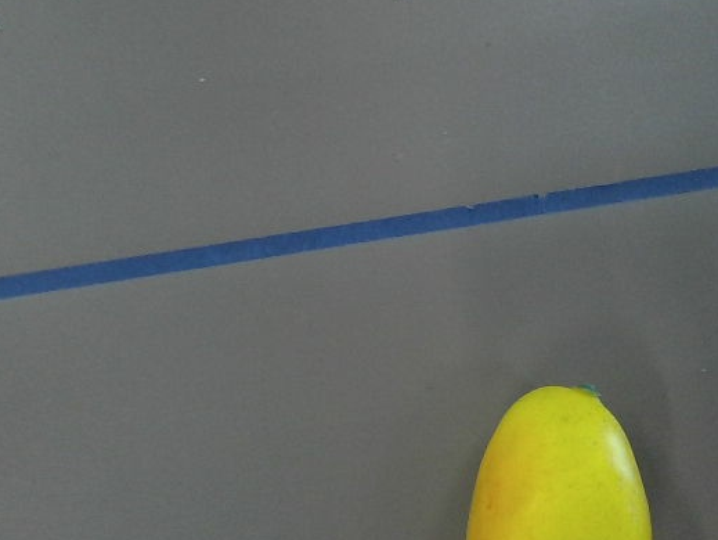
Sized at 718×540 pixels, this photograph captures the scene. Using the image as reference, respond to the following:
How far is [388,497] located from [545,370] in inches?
3.35

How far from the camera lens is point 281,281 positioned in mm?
282

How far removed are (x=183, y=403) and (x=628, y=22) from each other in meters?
0.27

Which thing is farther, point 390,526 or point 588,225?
point 588,225

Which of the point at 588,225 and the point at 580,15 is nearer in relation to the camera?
the point at 588,225

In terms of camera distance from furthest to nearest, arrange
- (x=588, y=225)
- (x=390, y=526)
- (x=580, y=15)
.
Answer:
(x=580, y=15), (x=588, y=225), (x=390, y=526)

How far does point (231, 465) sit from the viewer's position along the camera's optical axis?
0.877ft

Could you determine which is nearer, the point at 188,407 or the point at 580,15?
the point at 188,407

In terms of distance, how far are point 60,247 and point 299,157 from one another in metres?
0.11

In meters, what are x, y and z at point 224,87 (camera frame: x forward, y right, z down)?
(0.300, -0.062, -0.085)

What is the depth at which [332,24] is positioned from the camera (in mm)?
306

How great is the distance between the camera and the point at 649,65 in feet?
0.98

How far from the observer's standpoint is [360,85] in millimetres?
300

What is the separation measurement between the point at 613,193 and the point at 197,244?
0.19 metres

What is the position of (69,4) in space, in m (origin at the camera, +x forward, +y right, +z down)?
(0.309, -0.138, -0.127)

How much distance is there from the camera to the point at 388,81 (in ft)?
0.98

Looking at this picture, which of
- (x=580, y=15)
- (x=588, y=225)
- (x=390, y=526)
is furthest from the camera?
(x=580, y=15)

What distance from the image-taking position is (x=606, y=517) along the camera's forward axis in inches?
8.16

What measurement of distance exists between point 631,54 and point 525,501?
8.37 inches

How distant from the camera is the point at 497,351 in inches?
10.80

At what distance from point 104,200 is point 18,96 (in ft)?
0.22

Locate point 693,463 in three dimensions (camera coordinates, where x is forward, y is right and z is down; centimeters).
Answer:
(26.4, 13.9, 8.0)

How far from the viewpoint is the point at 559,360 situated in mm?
273
